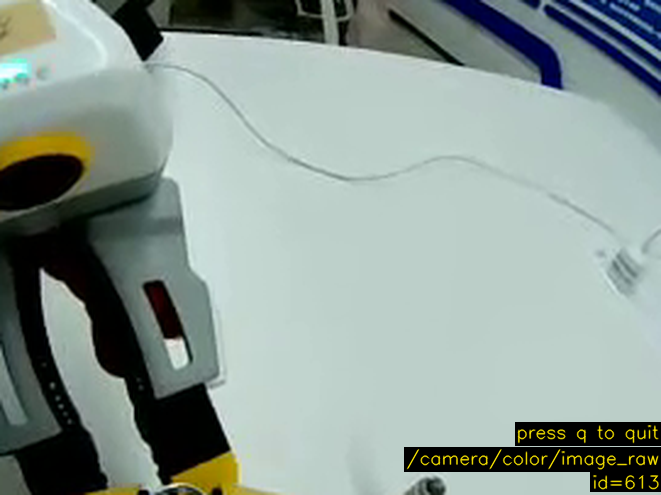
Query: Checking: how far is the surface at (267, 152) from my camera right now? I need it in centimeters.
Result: 48.5cm
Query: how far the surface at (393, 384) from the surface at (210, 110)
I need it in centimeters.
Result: 34.6cm
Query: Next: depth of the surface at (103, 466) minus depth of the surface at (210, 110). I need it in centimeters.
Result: -29.6cm
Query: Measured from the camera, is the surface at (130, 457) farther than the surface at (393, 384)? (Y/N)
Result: N
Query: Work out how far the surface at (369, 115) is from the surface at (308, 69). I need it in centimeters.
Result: 13.1cm
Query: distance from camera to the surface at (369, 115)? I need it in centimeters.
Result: 60.8cm
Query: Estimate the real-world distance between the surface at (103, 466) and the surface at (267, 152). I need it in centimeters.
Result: 33.4cm
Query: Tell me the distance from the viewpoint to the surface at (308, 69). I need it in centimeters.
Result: 67.5cm
